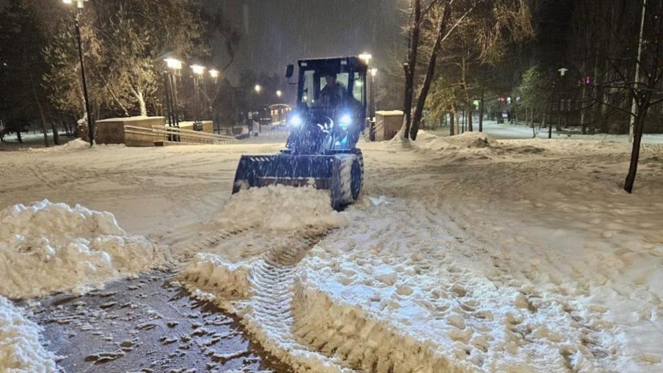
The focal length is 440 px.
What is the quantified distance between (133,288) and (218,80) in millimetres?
45943

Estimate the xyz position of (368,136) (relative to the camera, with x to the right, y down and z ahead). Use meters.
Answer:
(2.51, -3.33, 29.23)

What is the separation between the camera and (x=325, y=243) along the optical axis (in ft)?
22.1

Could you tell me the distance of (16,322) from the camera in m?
4.39

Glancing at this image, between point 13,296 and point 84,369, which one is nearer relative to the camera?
point 84,369

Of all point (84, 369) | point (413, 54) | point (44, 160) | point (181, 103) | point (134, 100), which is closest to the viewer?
point (84, 369)

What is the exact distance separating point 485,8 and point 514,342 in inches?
792

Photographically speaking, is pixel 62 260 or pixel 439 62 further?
pixel 439 62

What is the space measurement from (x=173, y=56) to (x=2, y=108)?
22.6m

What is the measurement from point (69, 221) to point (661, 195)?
35.0 feet

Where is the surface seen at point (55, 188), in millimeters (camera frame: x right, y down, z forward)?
(-7081, 58, 11188)

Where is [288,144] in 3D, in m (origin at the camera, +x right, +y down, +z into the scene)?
(-0.97, -0.94, 9.77)

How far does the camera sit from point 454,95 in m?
30.3

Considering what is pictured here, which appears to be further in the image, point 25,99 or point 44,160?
point 25,99

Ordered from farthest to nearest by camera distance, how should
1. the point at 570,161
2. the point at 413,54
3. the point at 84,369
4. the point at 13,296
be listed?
the point at 413,54
the point at 570,161
the point at 13,296
the point at 84,369

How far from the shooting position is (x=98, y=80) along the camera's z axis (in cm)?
2659

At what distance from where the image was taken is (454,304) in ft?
14.8

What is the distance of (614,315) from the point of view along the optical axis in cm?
439

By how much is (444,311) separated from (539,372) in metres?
1.08

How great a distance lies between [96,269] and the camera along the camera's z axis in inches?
229

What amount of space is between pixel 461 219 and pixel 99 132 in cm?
2011

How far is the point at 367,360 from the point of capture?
381 cm

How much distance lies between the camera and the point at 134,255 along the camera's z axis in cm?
631
